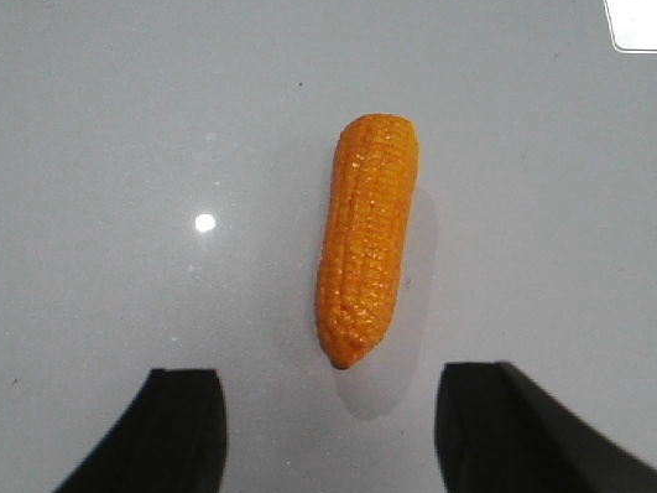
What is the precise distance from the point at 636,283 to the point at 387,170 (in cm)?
13.8

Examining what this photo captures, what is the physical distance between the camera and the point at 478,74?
38.2 cm

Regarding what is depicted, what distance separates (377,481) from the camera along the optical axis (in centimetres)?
27.0

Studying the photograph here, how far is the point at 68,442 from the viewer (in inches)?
11.06

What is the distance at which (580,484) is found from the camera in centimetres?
7.7

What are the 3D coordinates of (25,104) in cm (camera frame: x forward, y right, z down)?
(37.9, -18.9, -8.8)

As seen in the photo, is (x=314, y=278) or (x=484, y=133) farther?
(x=484, y=133)

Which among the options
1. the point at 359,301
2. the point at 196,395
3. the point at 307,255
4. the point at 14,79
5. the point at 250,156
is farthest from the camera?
the point at 14,79

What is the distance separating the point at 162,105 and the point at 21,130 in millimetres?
86

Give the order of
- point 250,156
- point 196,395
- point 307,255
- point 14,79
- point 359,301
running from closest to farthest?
1. point 196,395
2. point 359,301
3. point 307,255
4. point 250,156
5. point 14,79

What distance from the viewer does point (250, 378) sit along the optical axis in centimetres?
29.4

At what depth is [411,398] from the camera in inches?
11.30

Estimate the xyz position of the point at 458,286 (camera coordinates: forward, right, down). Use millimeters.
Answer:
(313, 66, 21)

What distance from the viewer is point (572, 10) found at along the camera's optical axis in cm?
40.5

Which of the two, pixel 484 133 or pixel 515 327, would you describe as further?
pixel 484 133

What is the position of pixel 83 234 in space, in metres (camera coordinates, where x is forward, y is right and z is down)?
(0.334, -0.135, -0.006)

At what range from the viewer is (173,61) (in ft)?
1.29

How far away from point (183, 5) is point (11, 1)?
0.12 meters

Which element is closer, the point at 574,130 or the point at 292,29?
the point at 574,130

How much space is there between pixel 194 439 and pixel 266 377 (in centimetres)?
20.8

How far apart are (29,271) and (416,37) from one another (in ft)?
0.90

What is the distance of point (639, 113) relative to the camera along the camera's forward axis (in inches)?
14.28

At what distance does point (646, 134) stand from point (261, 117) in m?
0.22
